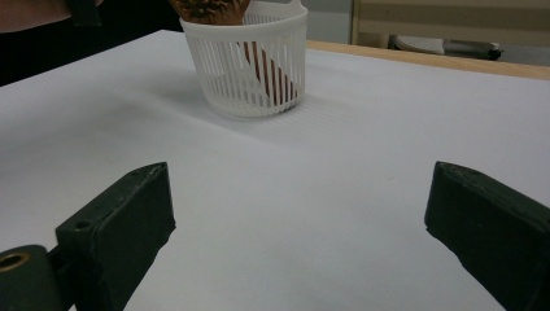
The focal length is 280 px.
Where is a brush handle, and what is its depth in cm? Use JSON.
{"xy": [269, 73], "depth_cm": 27.0}
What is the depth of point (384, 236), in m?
0.18
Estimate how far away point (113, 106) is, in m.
0.36
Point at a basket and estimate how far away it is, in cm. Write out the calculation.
Position in the image: (251, 71)
Edges: (197, 74), (306, 47)
Size in the image = sqrt((306 - 197)**2 + (74 - 47)**2) = 112 px
Actual size ~ 11.6 cm
Distance = focal length * actual size / size in the image = 280 * 11.6 / 112 = 29.0 cm
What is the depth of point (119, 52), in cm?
55.0
